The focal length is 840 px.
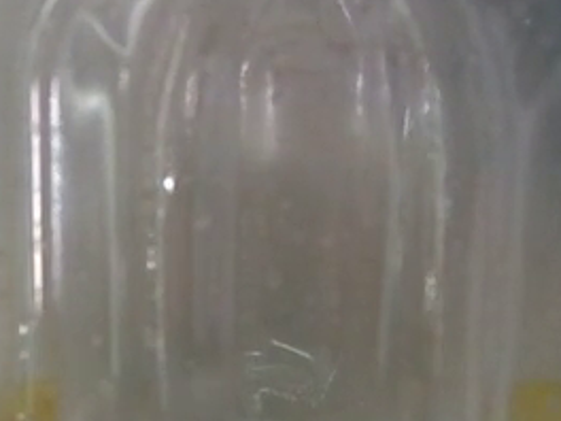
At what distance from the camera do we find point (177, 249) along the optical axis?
0.357 feet

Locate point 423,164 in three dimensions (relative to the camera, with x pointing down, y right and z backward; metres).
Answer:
(-0.006, 0.019, -0.110)

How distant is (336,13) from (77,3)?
34 millimetres

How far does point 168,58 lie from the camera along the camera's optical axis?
0.10 metres

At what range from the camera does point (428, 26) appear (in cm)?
10.9

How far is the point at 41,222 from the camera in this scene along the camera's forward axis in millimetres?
107

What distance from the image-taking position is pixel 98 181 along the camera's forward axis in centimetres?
10.6

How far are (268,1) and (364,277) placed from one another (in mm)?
39

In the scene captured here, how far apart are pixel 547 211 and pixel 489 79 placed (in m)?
0.02

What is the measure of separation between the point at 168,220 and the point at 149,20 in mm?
26

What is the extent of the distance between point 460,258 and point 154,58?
1.91 inches

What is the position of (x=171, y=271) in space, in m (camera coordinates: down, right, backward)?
(0.008, -0.014, -0.109)

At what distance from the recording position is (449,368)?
0.12 metres

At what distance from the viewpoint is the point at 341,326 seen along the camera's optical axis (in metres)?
0.11

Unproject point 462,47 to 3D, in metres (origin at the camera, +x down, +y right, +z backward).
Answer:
(-0.022, 0.024, -0.109)

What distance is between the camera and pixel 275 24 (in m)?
0.11

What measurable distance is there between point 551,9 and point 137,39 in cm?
5.5

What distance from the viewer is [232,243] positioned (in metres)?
0.11
